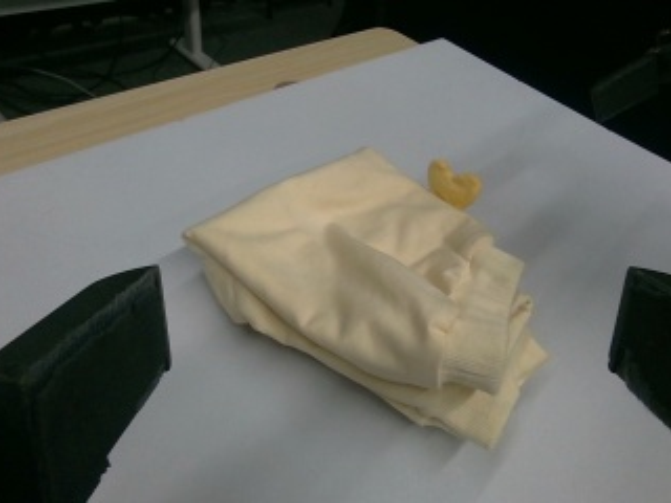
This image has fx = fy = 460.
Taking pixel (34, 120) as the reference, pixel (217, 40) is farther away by 1.527 meters.
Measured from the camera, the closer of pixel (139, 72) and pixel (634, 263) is pixel (634, 263).
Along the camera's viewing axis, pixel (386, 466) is 0.237 meters out.
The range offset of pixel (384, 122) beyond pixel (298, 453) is 0.223 meters.
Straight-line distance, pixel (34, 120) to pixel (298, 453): 0.375 meters.
